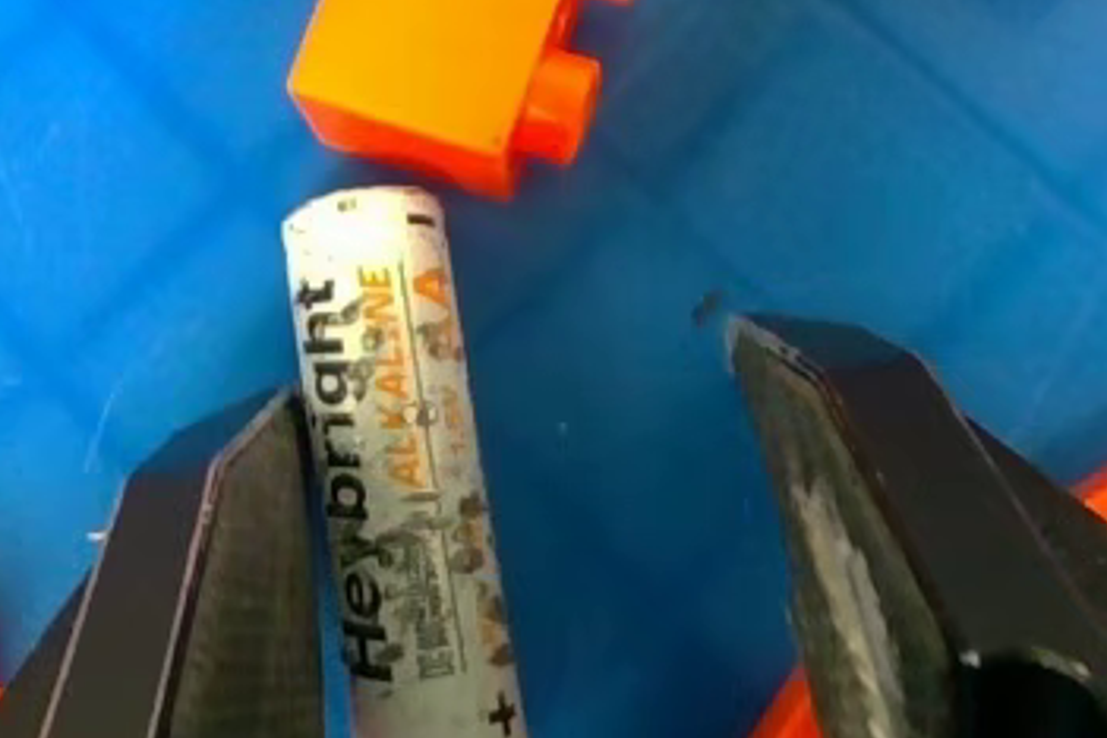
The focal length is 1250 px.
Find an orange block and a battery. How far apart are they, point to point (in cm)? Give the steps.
Orange block: at (436, 67), depth ≈ 10.1 cm
Battery: at (436, 708), depth ≈ 9.9 cm
Gap in the image plane ≈ 5.2 cm
Depth gap = 10.1 - 9.9 = 0.2 cm
Total distance = sqrt(gap in the image plane^2 + depth gap^2) = sqrt(5.2^2 + 0.2^2) = 5.2 cm
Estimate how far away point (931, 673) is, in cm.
6.5
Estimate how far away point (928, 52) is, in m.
0.115
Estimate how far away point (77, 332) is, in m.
0.116
